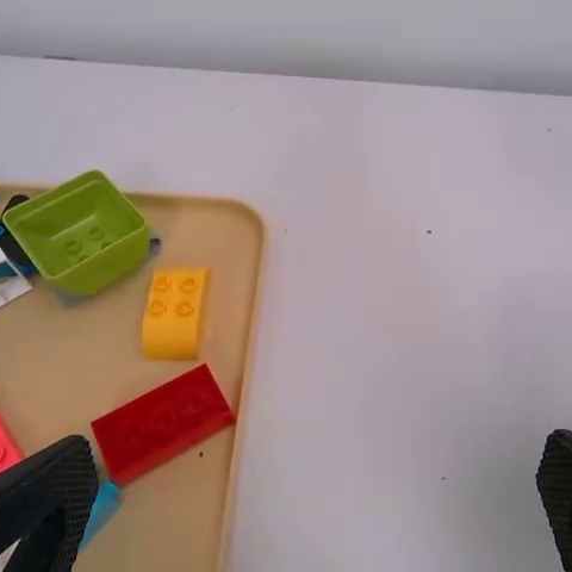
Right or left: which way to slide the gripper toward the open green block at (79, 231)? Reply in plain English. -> Relative to my fingers, the open green block at (79, 231) is on my left.
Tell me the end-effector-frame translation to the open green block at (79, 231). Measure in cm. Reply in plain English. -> In the tool frame, the offset from the fingertips to the open green block at (79, 231) is 15.5 cm to the left, 2.5 cm down and 21.6 cm forward.
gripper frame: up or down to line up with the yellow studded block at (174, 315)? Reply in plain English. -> In the tool frame, pointing straight at the yellow studded block at (174, 315) requires the gripper to move down.
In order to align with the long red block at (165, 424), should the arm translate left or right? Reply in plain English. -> Relative to the end effector, the long red block at (165, 424) falls on the left.
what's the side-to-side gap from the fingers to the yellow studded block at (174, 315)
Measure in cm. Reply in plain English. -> The side-to-side move that centers the gripper on the yellow studded block at (174, 315) is 8.4 cm to the left.
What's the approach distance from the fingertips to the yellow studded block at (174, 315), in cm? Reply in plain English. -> Along the gripper's pointing direction, the yellow studded block at (174, 315) lies ahead of the fingertips by 16.9 cm.
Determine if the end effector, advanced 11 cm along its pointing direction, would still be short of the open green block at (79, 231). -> yes
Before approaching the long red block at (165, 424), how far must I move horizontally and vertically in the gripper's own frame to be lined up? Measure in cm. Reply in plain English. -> Aligning the claw with the long red block at (165, 424) in the gripper frame takes 7.8 cm to the left and 9.3 cm down.
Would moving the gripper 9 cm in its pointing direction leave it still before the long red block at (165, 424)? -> yes
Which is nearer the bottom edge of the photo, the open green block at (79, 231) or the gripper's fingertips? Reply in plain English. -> The gripper's fingertips are closer to the bottom edge than the open green block at (79, 231).
